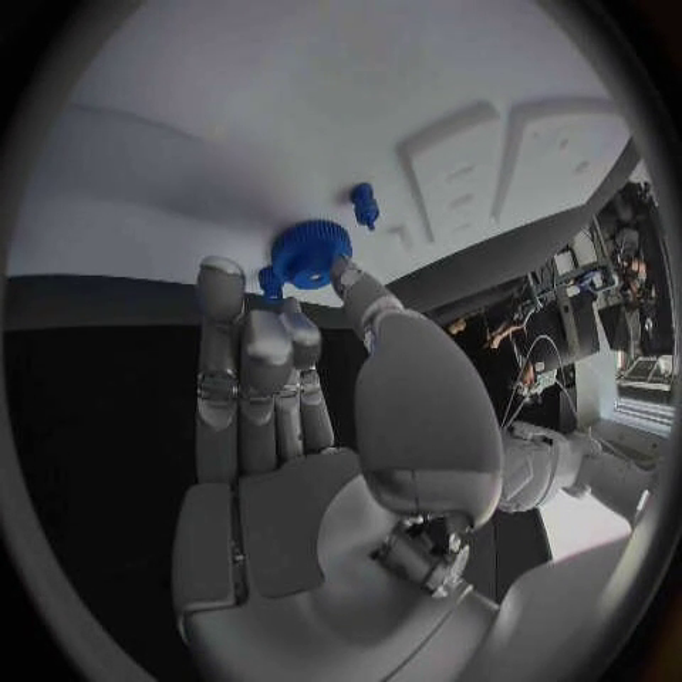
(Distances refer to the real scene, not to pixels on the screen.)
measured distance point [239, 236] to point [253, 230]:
1.0cm
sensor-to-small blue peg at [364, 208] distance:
9.1cm
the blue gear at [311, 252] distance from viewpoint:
11.7cm
